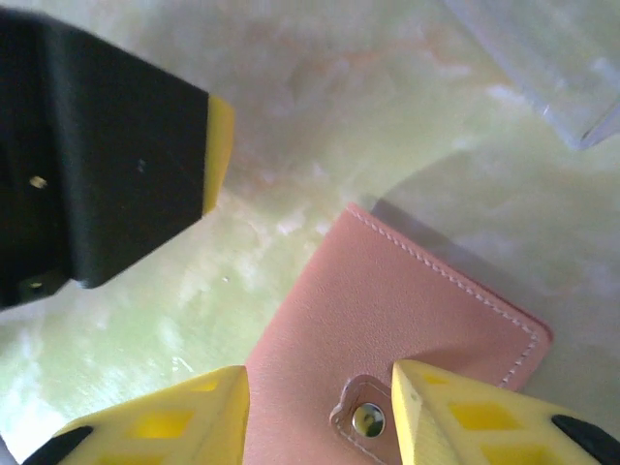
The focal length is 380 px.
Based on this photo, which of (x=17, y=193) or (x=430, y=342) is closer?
(x=17, y=193)

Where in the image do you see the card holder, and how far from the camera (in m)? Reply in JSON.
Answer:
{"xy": [387, 310], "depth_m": 0.115}

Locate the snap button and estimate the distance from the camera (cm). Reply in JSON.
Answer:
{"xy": [366, 419], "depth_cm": 11.1}

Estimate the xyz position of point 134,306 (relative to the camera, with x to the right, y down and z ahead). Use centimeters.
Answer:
(-8.9, 3.7, 18.7)

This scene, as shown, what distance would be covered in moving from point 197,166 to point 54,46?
1.61 inches

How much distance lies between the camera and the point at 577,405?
0.11 m

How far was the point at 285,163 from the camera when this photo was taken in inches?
6.47

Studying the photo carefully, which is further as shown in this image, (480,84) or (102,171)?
(480,84)

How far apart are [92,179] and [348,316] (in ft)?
0.26

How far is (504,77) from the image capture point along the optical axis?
0.13m

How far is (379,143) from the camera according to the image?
14.9 centimetres

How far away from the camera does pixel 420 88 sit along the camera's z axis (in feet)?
0.48

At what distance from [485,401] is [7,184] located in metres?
0.10

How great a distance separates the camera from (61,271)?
9.1 centimetres

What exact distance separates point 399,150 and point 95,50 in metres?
0.10

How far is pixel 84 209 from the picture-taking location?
0.08 metres

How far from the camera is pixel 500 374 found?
10.3cm

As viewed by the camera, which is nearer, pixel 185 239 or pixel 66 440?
pixel 66 440

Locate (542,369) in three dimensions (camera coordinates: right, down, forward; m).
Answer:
(0.071, 0.042, 0.115)
